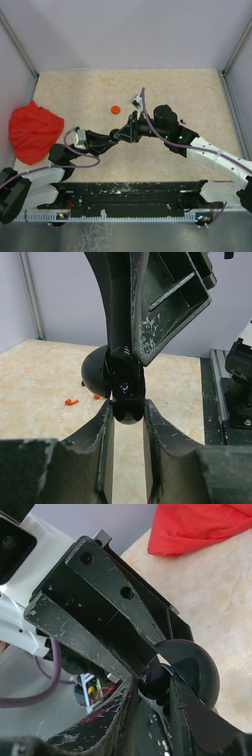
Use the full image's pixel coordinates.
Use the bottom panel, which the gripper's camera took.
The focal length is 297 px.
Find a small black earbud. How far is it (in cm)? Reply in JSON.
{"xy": [158, 675], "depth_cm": 14.3}
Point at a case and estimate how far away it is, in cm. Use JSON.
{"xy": [198, 669], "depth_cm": 13.6}
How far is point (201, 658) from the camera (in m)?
0.138
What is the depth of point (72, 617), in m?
0.189
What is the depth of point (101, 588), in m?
0.185
